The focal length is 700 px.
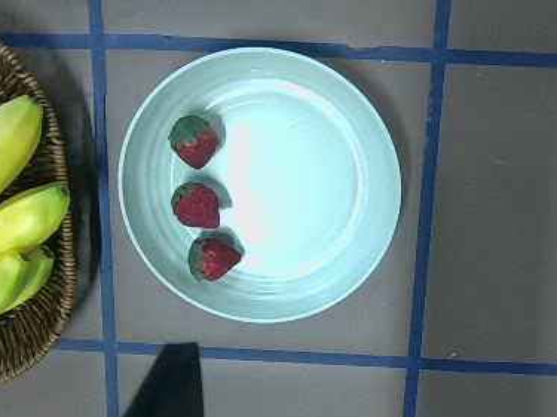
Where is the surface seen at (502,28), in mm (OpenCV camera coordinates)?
(152, -123, 456)

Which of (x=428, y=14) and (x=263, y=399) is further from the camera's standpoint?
(x=263, y=399)

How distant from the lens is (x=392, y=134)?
48.8 centimetres

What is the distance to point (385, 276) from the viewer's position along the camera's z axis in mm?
519

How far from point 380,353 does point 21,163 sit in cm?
29.0

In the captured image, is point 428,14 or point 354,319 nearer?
point 428,14

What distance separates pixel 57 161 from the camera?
0.487m

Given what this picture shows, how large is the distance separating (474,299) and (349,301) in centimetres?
9.4

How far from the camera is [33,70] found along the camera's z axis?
0.512 m

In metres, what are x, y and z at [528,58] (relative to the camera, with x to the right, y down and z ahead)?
(0.171, -0.103, 0.459)

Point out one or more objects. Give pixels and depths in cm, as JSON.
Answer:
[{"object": "basket", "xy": [27, 340], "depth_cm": 54.0}, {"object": "plate", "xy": [324, 175], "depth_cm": 49.7}]

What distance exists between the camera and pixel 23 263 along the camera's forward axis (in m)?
0.476

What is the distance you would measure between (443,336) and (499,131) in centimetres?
16.3

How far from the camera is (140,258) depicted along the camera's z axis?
0.543 m

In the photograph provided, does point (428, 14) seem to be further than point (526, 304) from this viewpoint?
No

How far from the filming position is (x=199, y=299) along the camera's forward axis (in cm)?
51.7

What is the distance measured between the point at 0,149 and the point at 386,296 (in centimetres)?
28.3

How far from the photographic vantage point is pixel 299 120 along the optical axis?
0.488 meters
